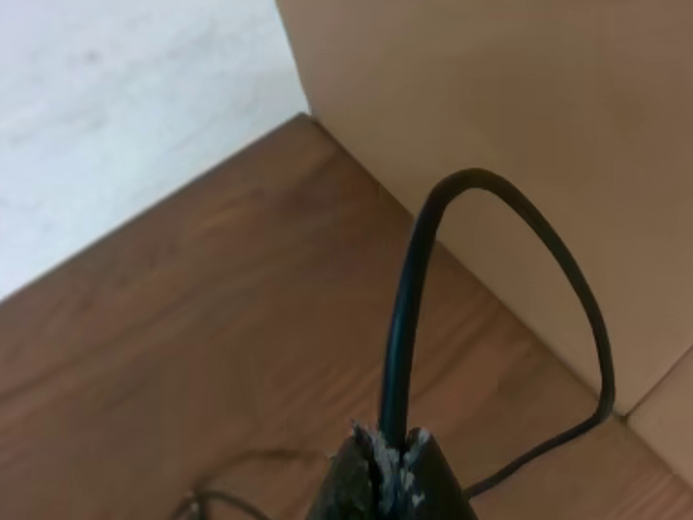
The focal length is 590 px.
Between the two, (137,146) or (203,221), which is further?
(203,221)

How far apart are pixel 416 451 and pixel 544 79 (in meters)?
0.238

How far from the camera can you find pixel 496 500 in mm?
399

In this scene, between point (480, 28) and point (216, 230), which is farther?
point (216, 230)

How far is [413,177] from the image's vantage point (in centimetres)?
47.7

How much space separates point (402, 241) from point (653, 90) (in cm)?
30.6

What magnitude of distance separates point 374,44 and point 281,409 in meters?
0.274

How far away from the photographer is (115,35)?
449 mm

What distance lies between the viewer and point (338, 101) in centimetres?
51.8

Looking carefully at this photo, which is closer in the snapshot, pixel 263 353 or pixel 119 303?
pixel 263 353

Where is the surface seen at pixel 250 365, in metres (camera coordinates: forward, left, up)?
(0.478, 0.076, -0.085)

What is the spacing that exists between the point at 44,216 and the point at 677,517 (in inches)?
21.20

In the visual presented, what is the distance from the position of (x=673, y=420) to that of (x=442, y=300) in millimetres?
191

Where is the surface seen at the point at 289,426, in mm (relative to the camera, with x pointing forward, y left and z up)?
(448, 43, -126)

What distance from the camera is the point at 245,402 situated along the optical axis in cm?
46.2

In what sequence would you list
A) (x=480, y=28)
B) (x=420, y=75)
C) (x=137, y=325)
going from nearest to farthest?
1. (x=480, y=28)
2. (x=420, y=75)
3. (x=137, y=325)

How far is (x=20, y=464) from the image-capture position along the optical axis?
0.461 meters

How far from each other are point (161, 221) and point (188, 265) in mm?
60

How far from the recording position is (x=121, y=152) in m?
0.519

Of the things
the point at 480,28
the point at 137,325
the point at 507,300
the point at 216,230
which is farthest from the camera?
the point at 216,230

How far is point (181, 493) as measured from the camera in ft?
1.421

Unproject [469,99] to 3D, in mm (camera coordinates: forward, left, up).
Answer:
(339, -71, 92)

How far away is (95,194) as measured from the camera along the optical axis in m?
0.531
